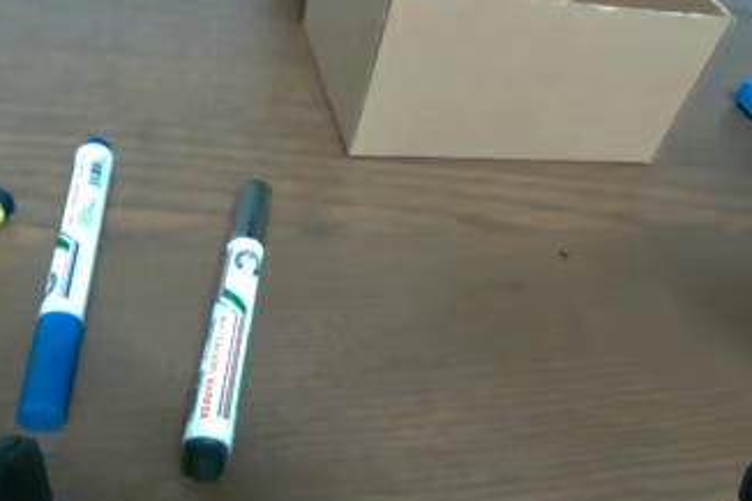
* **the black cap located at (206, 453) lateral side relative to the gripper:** left
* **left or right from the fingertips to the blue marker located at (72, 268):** left
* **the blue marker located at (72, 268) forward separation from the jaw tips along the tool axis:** 17 cm
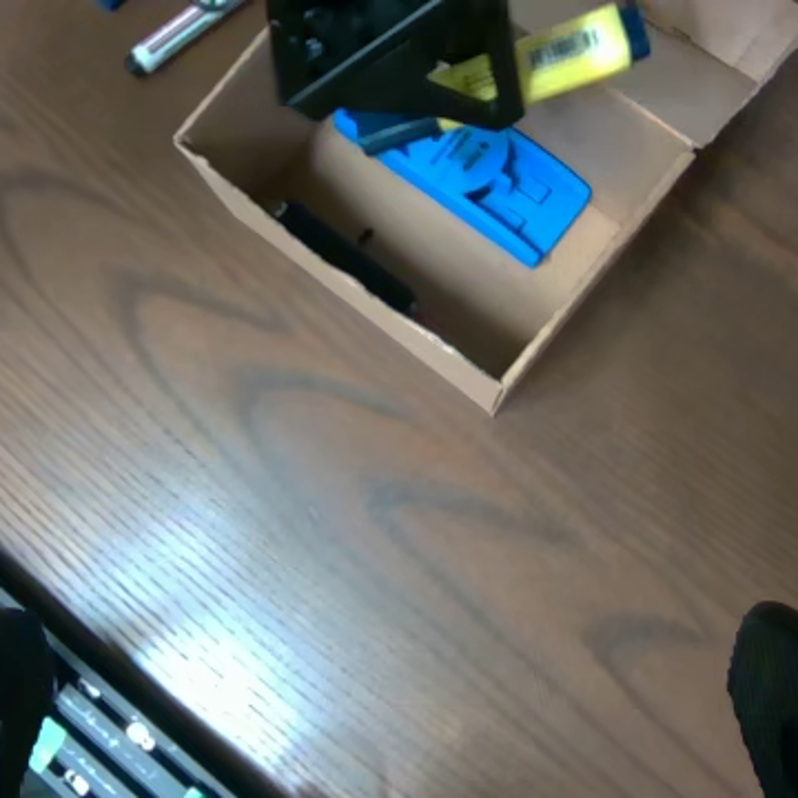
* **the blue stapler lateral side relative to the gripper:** right
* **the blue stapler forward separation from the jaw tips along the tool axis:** 33 cm
